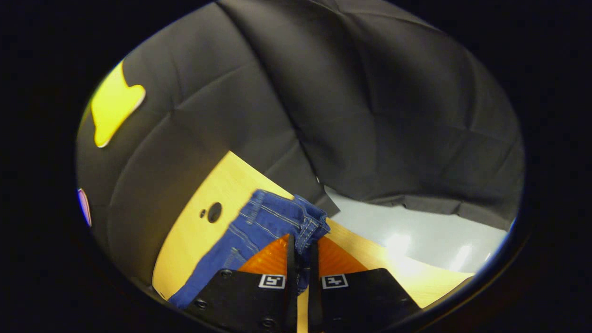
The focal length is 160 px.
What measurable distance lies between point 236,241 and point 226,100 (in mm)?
362

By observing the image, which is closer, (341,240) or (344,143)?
(341,240)

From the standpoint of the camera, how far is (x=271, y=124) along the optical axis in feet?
1.493

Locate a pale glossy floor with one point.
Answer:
(420, 239)

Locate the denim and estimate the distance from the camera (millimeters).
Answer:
(251, 229), 176 millimeters

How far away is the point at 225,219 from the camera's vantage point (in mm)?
218

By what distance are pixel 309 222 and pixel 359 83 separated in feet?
1.162

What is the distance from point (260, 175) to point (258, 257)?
18.2 centimetres

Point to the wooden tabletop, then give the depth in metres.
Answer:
(222, 186), 0.284 metres

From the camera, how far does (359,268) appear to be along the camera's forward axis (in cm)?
6.2

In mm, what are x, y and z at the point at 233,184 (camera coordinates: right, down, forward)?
(-122, 39, 272)

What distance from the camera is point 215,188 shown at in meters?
0.289

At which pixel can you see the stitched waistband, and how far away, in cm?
[309,222], 13.3 cm

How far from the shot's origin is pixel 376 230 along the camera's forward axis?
0.686 m

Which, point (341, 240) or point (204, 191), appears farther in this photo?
point (204, 191)

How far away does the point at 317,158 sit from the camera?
56.8cm

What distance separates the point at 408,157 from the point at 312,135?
32.2 cm

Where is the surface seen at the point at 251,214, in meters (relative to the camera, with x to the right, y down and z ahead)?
(-0.062, 0.076, 0.194)

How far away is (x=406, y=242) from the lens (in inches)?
22.14

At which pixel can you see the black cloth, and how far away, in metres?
[373,115], 0.339 metres

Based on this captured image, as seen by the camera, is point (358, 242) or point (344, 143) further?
point (344, 143)

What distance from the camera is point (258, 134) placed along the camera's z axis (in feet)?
1.434
